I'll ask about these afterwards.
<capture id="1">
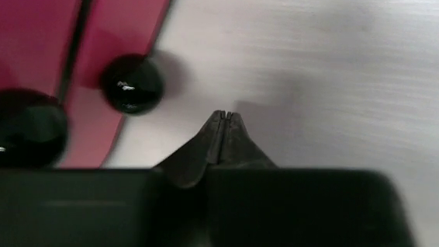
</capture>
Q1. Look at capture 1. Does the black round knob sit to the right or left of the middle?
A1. left

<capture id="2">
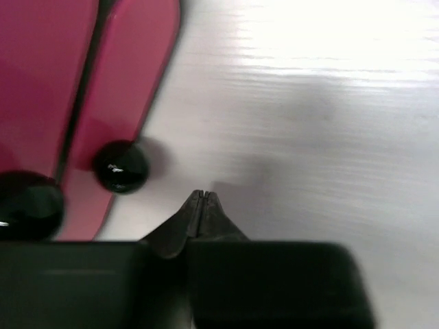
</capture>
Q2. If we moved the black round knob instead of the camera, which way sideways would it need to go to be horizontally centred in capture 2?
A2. right

